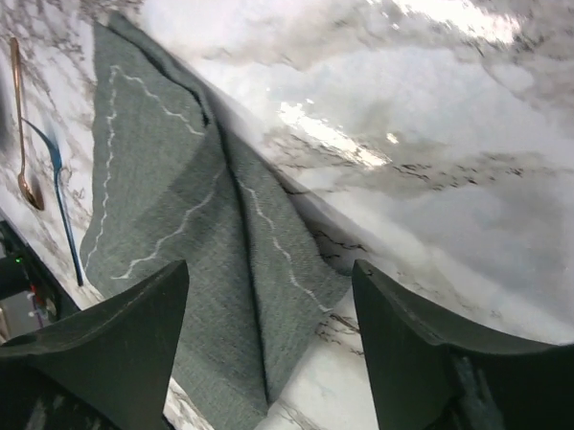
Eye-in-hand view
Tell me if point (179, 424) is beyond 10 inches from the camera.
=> yes
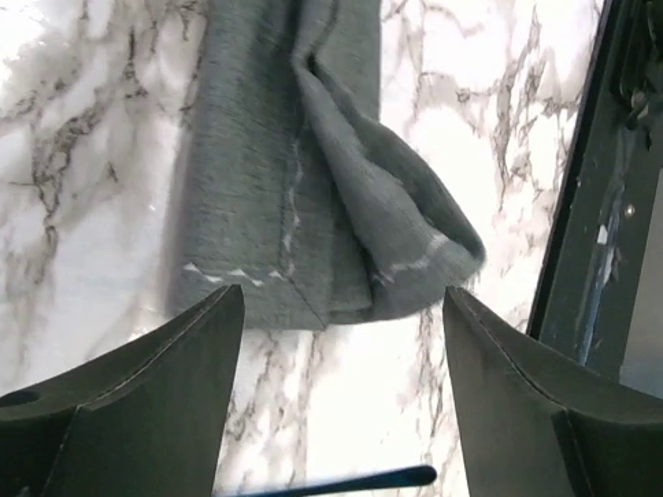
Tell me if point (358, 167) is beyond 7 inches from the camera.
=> yes
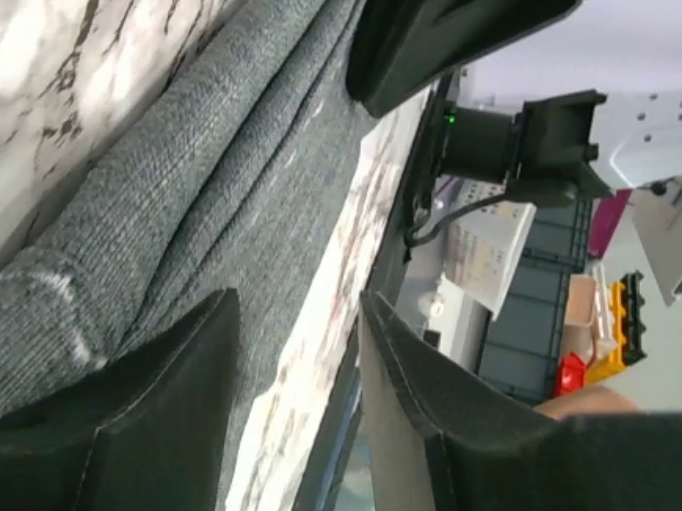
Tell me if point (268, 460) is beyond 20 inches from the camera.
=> no
